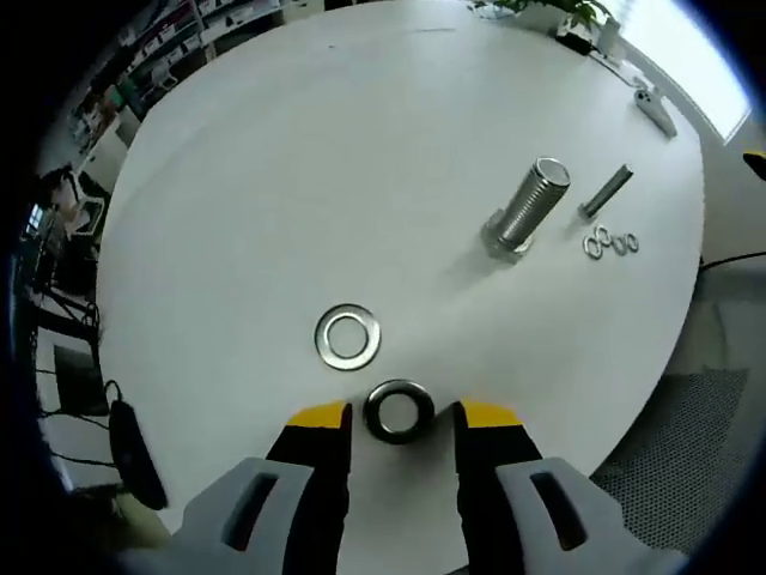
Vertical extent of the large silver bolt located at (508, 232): 6.7 centimetres
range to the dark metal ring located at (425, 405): 12.6 centimetres
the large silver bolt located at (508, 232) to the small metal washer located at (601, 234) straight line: 10.4 centimetres
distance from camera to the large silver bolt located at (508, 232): 13.0 centimetres
